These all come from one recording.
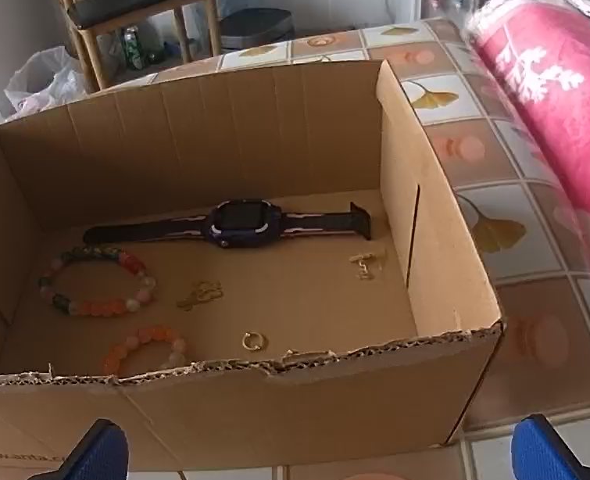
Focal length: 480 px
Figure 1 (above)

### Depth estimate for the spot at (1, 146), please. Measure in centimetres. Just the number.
32.0

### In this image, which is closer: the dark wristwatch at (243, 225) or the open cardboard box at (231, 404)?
open cardboard box

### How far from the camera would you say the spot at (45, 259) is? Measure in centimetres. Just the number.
35.5

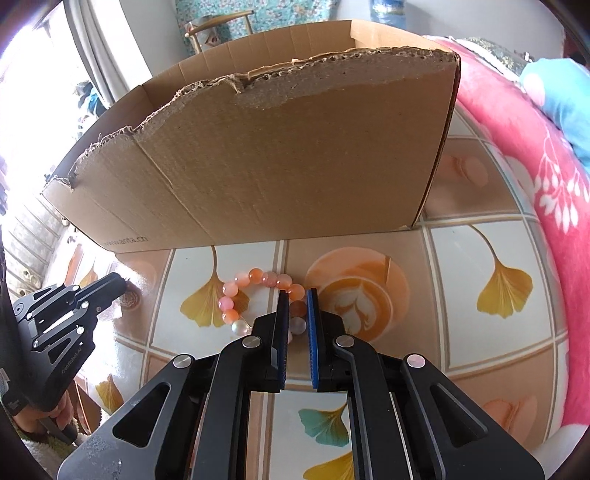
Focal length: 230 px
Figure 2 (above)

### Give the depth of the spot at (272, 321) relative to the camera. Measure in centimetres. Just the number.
9.3

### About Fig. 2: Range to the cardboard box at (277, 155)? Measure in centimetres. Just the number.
9.1

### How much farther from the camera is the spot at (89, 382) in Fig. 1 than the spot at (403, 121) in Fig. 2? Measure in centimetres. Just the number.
8.0

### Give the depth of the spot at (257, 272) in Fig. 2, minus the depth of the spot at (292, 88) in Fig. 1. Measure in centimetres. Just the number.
-17.8

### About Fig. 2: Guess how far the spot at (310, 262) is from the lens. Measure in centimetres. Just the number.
14.1

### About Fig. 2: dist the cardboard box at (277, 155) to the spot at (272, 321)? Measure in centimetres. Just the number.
7.0

